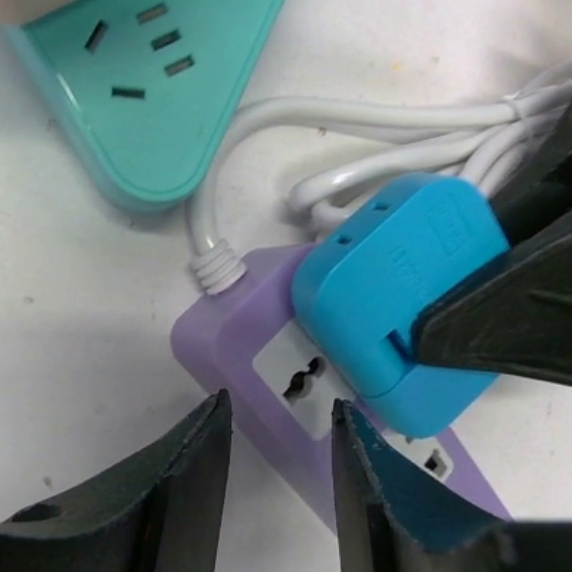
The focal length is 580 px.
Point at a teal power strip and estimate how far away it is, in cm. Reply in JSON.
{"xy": [139, 67], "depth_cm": 13.4}
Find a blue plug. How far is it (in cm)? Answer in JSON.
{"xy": [428, 232], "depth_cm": 14.5}
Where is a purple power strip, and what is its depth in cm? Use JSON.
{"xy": [218, 338], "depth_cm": 14.9}
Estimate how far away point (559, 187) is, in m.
0.170
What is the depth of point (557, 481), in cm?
28.3
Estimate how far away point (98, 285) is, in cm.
16.5
